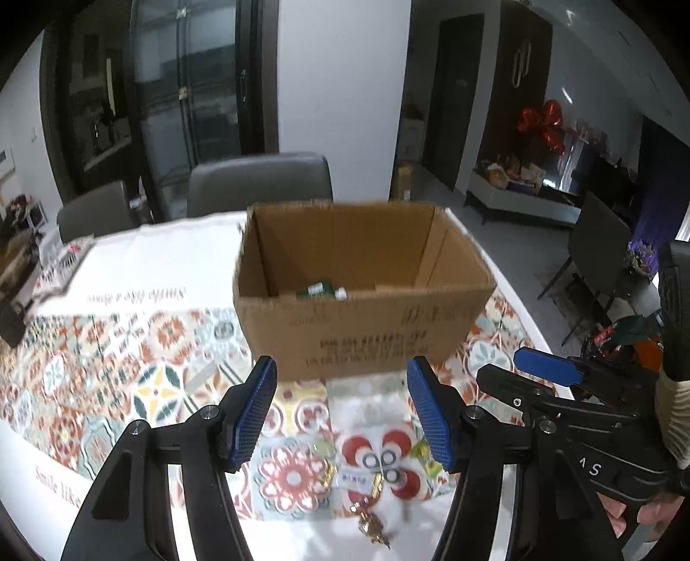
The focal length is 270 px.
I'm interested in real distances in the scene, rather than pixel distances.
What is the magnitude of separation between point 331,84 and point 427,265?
1.092 m

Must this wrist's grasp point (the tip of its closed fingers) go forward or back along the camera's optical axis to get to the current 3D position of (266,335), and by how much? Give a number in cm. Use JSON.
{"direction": "forward", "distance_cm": 8.5}

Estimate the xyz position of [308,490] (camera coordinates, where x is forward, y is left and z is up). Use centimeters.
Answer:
(21.3, 3.3, -19.8)

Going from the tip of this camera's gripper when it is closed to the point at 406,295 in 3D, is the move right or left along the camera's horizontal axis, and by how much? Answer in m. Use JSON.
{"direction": "right", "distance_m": 0.051}

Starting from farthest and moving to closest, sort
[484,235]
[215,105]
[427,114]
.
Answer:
[427,114], [484,235], [215,105]

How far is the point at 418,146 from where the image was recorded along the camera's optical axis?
302.7 centimetres

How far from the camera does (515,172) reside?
6.321ft

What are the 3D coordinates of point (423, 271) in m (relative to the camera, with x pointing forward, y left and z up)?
(0.369, -0.118, 0.032)

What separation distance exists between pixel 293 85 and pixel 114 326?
1165 mm

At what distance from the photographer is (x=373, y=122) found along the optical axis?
1094 millimetres

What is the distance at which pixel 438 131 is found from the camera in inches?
103.07

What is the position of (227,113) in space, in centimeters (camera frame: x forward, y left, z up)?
(102.4, 58.1, 91.3)

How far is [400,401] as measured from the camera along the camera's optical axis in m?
0.288

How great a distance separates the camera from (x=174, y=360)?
0.303 meters

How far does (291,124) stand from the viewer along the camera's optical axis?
105.5 centimetres

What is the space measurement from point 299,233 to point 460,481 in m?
0.300

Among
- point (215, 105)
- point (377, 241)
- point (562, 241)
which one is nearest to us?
point (377, 241)

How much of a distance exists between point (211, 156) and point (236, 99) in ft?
1.154

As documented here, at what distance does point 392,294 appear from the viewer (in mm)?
199

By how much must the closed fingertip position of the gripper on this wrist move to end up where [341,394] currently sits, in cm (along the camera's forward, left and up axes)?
(16.2, 0.0, -8.2)

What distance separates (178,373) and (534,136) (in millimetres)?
2888

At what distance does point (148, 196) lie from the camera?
47.95 inches

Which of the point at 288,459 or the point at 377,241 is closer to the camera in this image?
the point at 288,459

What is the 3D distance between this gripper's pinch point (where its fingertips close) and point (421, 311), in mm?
114

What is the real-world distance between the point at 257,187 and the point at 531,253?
223.7cm

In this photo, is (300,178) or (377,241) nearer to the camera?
(377,241)

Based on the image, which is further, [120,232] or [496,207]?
[496,207]
